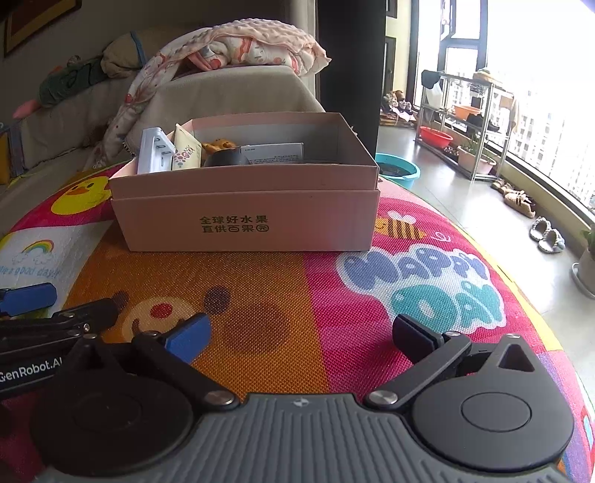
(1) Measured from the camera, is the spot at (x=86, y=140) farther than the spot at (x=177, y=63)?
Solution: Yes
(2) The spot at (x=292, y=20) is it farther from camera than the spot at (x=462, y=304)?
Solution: Yes
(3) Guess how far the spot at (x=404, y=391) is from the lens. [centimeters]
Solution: About 5.9cm
